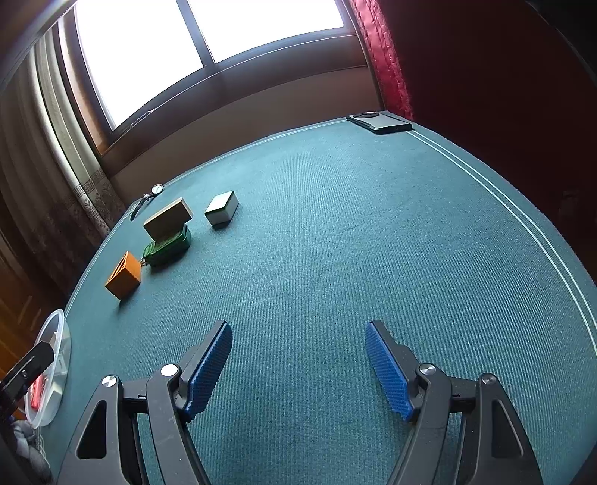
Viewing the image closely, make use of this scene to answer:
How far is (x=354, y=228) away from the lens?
0.616ft

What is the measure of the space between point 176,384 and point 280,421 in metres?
0.065

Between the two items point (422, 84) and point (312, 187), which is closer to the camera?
point (312, 187)

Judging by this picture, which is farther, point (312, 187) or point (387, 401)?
point (312, 187)

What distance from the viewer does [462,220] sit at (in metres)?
0.158

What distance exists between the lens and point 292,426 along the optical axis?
0.099 metres

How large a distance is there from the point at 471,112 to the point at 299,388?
0.583 meters

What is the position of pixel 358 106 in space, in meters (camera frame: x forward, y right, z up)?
(0.561, 0.177, 0.471)

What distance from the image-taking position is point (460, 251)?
140 mm

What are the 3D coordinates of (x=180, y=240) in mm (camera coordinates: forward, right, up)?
(233, -135, 25)

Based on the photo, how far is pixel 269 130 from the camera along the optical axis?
620 mm

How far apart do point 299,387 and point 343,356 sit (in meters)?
0.030

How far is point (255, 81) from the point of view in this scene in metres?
0.512

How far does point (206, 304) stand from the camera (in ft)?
0.579

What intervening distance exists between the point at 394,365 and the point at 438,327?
0.057 m

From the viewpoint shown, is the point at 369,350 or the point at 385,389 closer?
the point at 385,389

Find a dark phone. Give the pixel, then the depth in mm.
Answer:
[379,122], 355 mm

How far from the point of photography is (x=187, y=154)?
0.652 m
